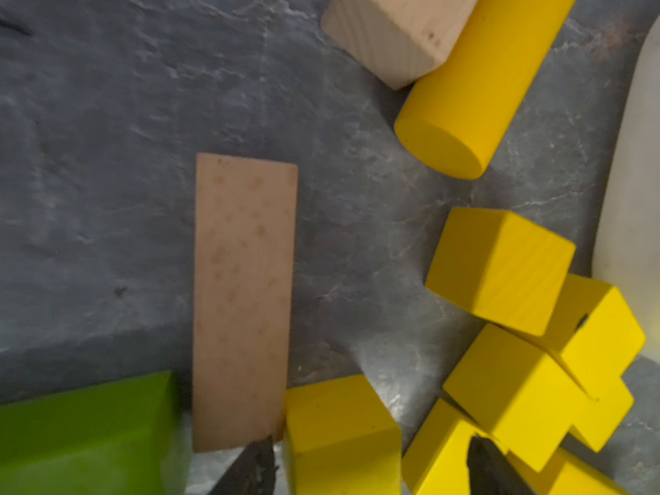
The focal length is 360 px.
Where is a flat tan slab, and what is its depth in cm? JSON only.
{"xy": [243, 298], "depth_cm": 9.4}
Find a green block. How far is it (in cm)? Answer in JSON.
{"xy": [17, 474], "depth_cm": 7.0}
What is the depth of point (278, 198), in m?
0.093
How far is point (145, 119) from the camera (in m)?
0.093
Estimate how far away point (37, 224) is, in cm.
8.9
